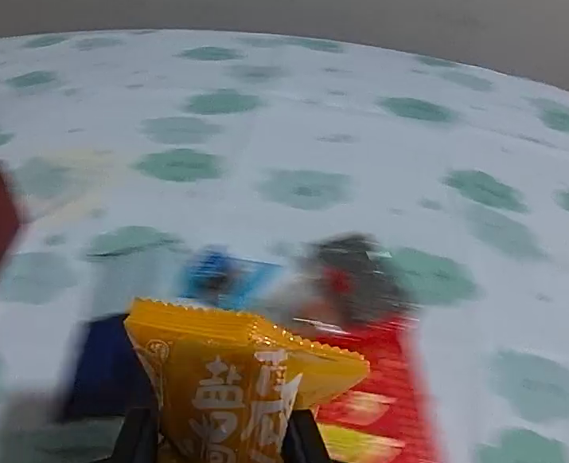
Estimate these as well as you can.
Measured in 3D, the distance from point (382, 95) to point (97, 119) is 264 mm.
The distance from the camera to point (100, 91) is 446 mm.
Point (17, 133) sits 394 mm from the camera.
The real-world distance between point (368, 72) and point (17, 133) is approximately 351 mm.
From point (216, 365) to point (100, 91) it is 415 mm.
